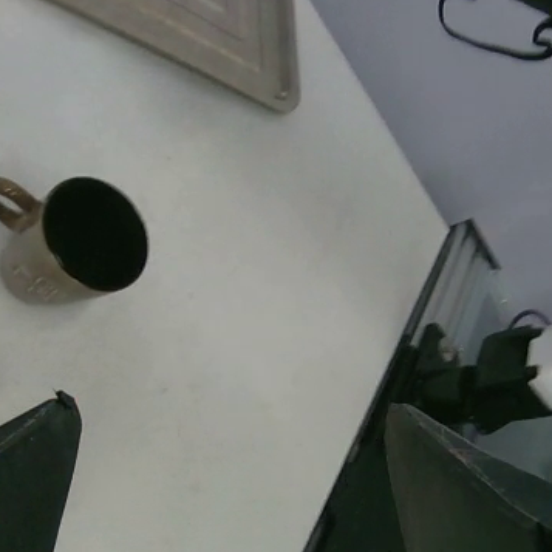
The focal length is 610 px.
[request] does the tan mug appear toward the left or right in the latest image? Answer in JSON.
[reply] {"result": "left"}
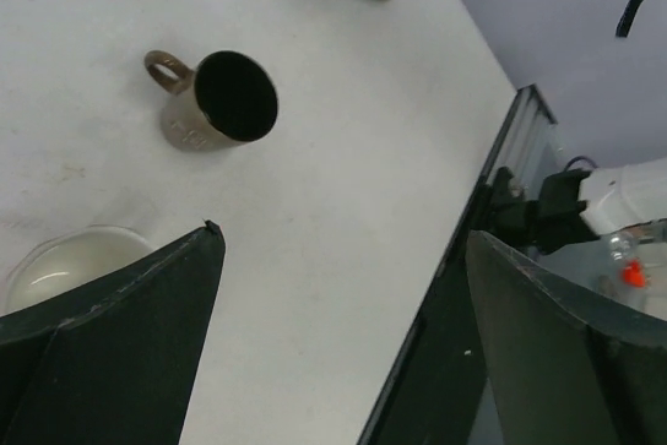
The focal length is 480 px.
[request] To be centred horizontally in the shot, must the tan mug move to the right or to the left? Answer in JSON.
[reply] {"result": "right"}
